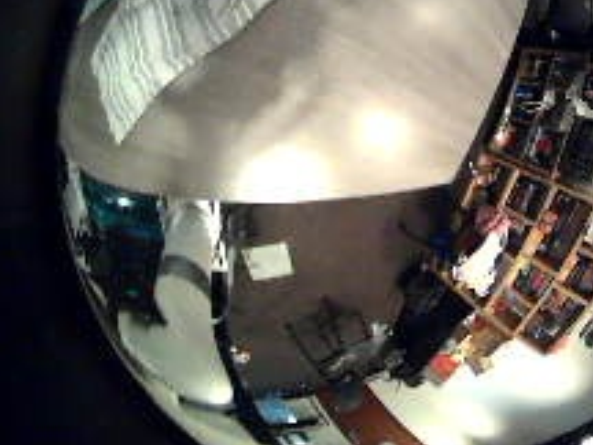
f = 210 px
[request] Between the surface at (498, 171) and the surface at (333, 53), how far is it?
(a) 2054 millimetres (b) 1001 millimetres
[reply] (a) 2054 millimetres
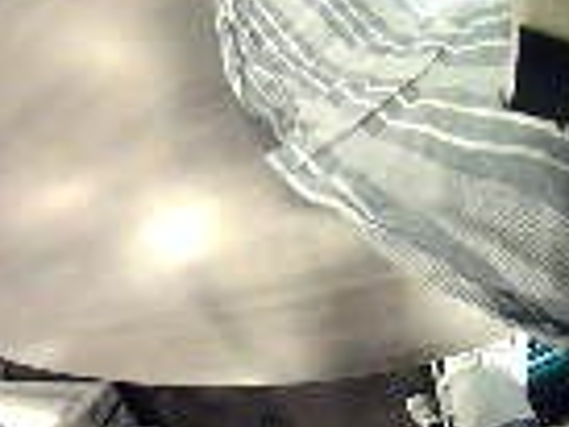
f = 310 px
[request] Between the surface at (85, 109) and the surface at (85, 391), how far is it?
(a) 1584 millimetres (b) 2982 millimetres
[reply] (a) 1584 millimetres
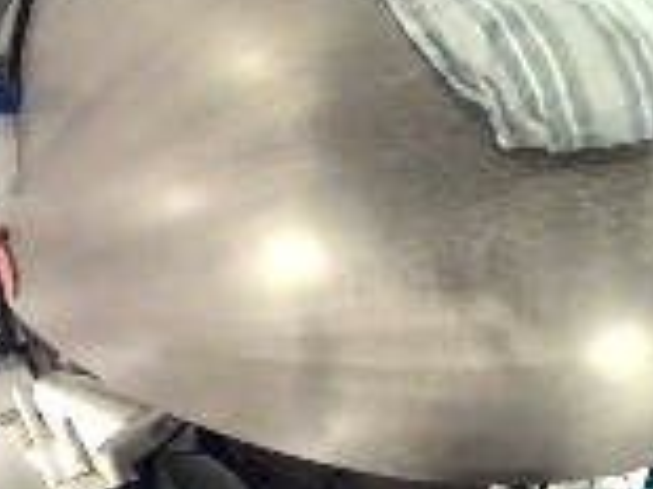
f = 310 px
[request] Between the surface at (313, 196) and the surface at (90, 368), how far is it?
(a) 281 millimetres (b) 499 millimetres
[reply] (b) 499 millimetres
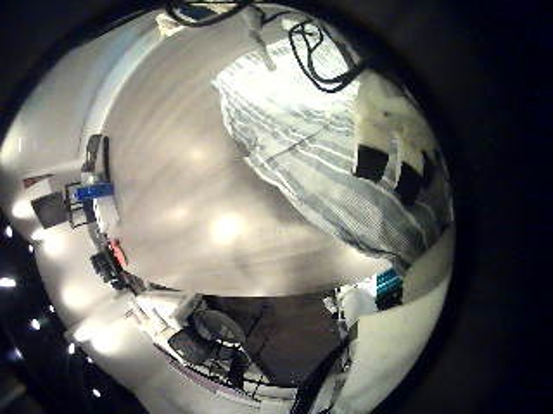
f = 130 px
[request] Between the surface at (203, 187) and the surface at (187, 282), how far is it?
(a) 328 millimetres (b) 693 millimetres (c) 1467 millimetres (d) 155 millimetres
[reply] (a) 328 millimetres
